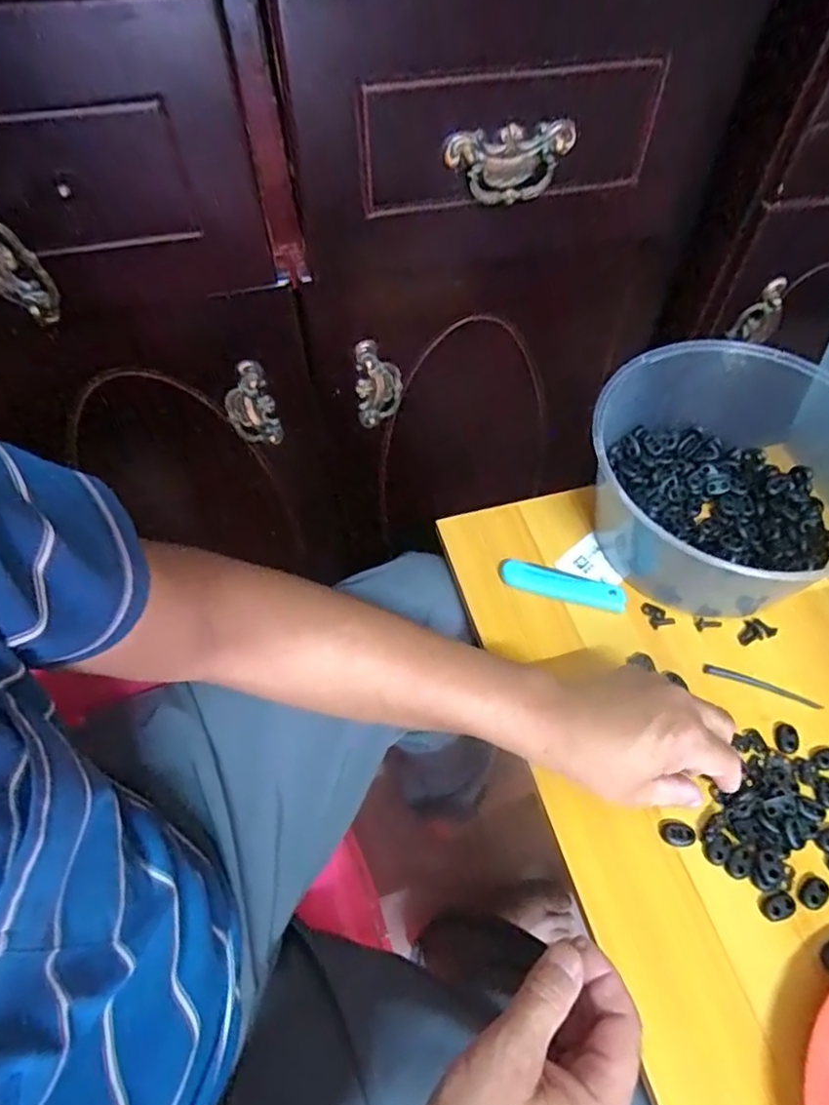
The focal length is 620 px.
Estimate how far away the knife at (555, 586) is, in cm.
50.4
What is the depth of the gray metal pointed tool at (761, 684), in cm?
46.9
